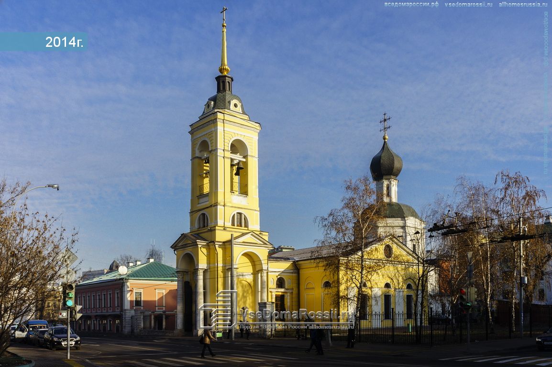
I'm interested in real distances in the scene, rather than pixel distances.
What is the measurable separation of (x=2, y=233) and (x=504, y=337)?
98.4ft

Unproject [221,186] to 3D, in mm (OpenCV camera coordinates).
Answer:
(-4637, 225, 48906)

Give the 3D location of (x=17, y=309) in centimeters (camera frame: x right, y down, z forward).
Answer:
(-964, 470, 2136)

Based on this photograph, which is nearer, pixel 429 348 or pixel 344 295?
pixel 429 348

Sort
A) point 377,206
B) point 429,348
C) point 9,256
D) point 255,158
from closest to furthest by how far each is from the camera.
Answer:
1. point 9,256
2. point 429,348
3. point 377,206
4. point 255,158

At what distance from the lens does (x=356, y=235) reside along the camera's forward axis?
4212 cm

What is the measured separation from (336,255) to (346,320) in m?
9.74

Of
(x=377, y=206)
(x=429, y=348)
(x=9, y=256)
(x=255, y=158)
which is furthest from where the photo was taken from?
(x=255, y=158)

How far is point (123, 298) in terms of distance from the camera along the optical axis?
60469 mm

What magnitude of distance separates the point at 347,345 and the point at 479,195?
1826 centimetres

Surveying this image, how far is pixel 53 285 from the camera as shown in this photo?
23031 millimetres

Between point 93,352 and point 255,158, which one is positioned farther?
point 255,158

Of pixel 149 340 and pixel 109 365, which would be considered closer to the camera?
pixel 109 365

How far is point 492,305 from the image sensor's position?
48031mm

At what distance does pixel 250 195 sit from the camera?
51.2m

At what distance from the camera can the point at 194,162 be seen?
5216 centimetres

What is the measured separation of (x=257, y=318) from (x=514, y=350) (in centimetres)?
2161

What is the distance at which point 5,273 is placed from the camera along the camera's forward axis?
785 inches

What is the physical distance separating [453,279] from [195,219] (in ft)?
74.4

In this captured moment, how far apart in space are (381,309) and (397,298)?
2377mm

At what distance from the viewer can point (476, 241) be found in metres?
42.6

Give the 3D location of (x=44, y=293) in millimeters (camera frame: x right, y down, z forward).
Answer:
(-8489, 4029, 21016)

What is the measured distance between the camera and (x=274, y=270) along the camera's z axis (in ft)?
174
